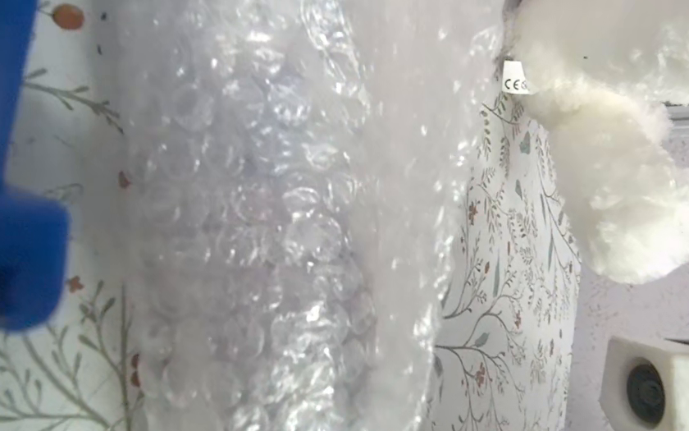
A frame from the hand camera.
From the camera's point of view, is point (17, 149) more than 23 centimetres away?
No.
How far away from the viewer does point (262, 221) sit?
11.4 centimetres.
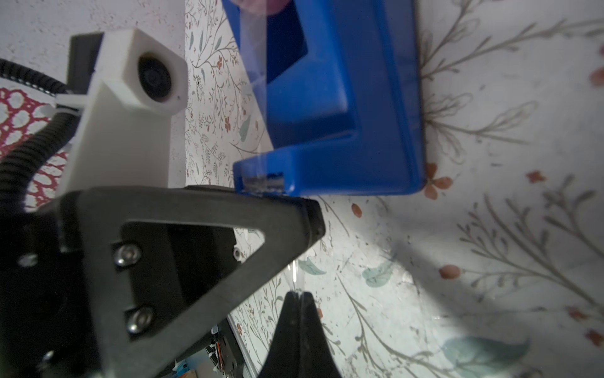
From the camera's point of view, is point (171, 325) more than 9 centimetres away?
No.
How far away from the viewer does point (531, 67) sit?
6.7 centimetres.
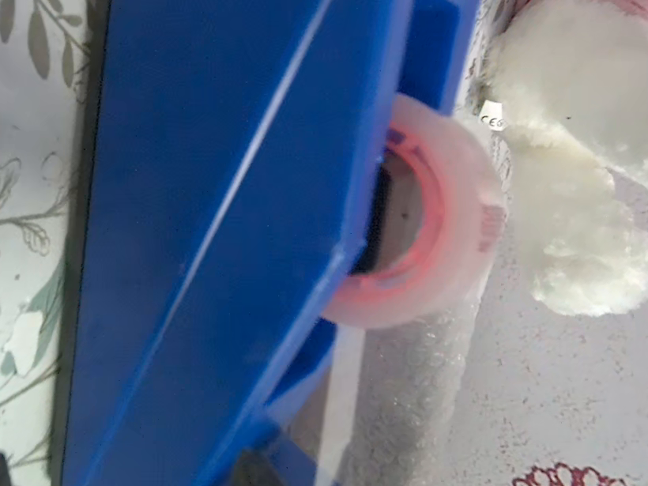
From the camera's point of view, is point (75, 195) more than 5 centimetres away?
Yes.
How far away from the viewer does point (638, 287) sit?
43.1 centimetres.
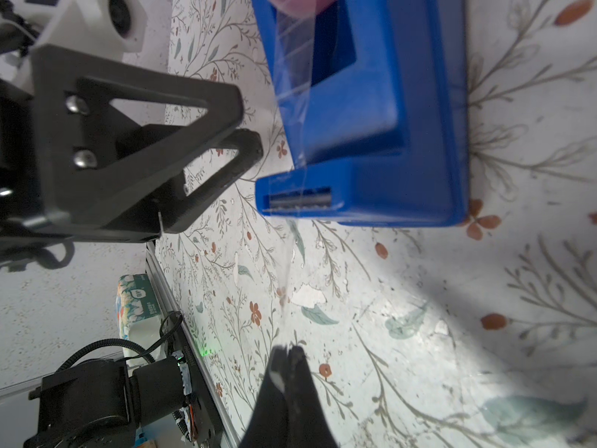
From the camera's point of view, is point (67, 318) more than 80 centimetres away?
No.
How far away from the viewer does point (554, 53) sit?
8.3 centimetres.
